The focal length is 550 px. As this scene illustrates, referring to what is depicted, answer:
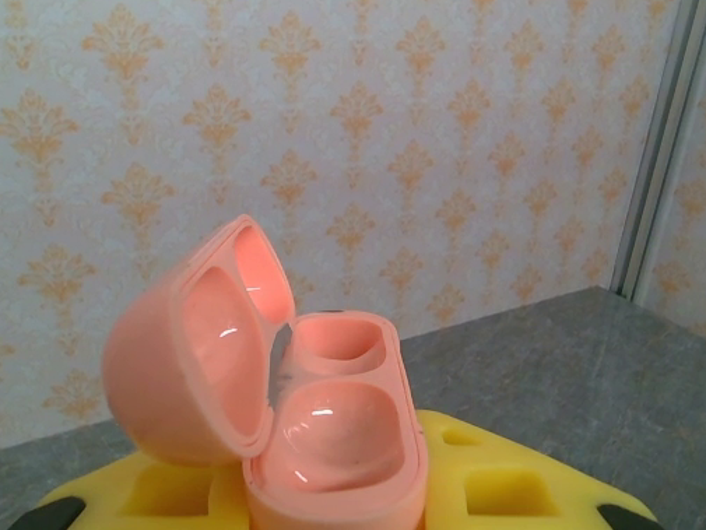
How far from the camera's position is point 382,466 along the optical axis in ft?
0.23

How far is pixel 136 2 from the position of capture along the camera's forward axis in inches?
15.94

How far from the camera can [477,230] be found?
687mm

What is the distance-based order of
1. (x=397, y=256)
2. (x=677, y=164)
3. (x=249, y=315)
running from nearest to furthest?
(x=249, y=315), (x=397, y=256), (x=677, y=164)

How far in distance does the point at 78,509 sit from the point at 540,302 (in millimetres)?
795

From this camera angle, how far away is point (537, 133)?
0.67 m

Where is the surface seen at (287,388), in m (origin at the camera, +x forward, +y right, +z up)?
(0.082, -0.010, -0.018)

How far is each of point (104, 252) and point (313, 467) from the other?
453 millimetres

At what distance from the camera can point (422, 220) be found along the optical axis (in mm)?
636

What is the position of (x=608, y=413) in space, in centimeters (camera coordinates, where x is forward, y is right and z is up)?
(58.5, 26.4, -15.3)

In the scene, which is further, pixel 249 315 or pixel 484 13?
pixel 484 13

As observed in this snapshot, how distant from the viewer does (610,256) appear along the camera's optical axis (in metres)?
0.85

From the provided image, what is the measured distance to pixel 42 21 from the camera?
38.0 centimetres

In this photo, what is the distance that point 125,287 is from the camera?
0.49m

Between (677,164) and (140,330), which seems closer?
(140,330)

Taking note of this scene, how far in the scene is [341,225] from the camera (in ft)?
1.91

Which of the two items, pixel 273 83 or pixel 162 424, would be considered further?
pixel 273 83

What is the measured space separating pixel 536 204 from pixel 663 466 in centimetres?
33.4

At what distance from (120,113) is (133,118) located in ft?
0.03

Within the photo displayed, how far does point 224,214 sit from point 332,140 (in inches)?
5.04

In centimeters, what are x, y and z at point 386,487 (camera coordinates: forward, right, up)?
(6.4, 0.4, -2.5)

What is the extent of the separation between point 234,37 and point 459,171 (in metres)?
0.30

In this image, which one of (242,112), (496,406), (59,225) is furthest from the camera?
(496,406)
